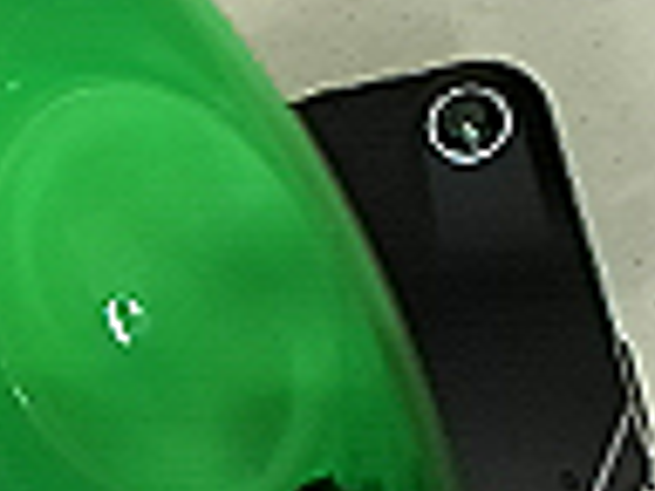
- measured depth of the green bowl at <23, 296>: 172 mm
- distance camera to point <296, 419>: 157 mm
- lens-to-point <194, 235> distance: 160 mm
- sensor-to-point <133, 269> distance: 165 mm
